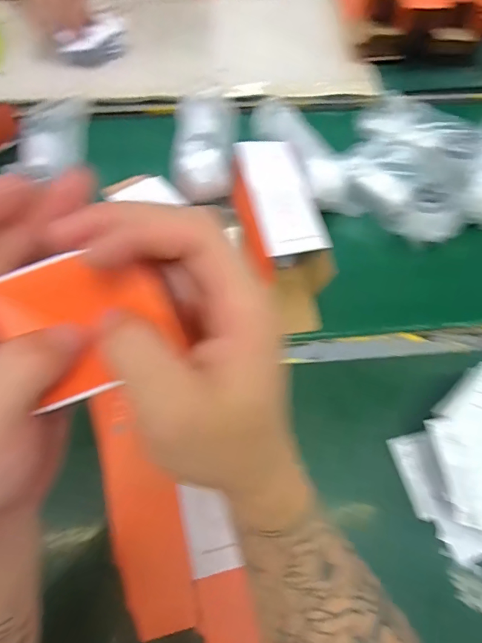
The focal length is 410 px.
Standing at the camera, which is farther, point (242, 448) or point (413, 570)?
point (413, 570)

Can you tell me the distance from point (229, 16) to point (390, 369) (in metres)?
0.72

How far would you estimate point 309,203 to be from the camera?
471mm

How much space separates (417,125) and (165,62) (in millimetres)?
444

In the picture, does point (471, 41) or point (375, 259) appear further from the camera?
point (471, 41)

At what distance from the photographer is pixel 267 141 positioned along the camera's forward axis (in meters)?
0.52

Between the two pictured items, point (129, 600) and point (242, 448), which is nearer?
point (242, 448)

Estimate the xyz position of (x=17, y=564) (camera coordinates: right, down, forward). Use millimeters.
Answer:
(-112, 121, 206)

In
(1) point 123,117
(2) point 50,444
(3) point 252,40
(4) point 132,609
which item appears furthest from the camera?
(3) point 252,40

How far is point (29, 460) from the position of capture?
165 millimetres

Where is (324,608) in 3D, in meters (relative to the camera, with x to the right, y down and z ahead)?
(0.042, 0.144, 0.207)

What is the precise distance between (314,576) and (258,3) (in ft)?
2.99

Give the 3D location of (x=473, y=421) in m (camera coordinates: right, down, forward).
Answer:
(0.198, 0.085, 0.350)

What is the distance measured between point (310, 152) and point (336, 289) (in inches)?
6.89

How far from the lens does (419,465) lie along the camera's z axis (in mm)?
382

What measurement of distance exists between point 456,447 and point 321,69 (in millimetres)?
681

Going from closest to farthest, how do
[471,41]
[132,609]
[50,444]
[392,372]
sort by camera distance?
1. [50,444]
2. [132,609]
3. [392,372]
4. [471,41]

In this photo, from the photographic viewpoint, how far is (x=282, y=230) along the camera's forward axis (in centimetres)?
44.8

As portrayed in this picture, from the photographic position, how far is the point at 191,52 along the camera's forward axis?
2.402 feet

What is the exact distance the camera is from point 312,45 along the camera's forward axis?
758 mm

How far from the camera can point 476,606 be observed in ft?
1.10

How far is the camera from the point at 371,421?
0.41 meters

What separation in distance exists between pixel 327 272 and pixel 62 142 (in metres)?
0.37
